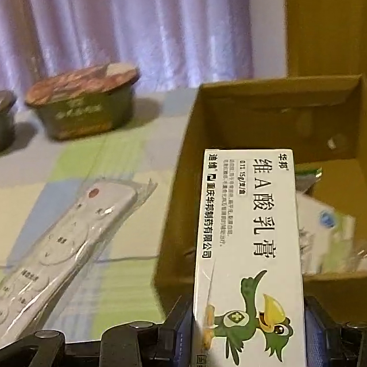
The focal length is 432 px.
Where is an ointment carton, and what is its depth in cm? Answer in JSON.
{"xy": [247, 260], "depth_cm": 14.0}
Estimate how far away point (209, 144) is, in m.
0.553
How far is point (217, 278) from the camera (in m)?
0.136
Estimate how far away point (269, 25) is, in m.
1.013
